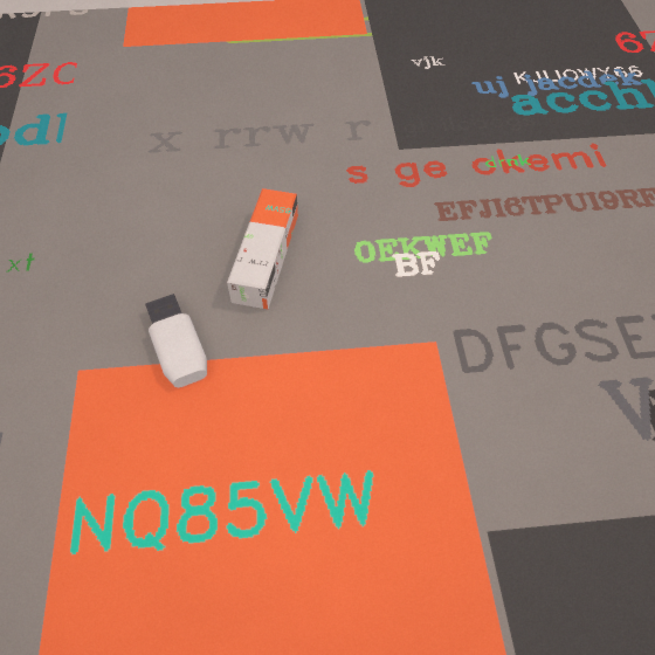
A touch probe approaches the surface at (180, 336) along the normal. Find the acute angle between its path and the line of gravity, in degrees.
1 degree
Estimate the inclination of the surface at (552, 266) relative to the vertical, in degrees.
90 degrees
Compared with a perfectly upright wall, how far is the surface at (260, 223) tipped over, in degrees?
90 degrees
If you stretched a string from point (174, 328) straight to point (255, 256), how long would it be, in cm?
4.2 centimeters
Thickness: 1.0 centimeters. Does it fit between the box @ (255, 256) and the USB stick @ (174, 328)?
yes
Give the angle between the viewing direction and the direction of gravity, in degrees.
33 degrees
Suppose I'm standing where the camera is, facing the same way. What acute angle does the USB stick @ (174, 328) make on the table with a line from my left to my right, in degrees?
65 degrees
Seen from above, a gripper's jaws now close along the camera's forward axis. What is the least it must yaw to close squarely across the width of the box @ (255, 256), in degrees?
78 degrees
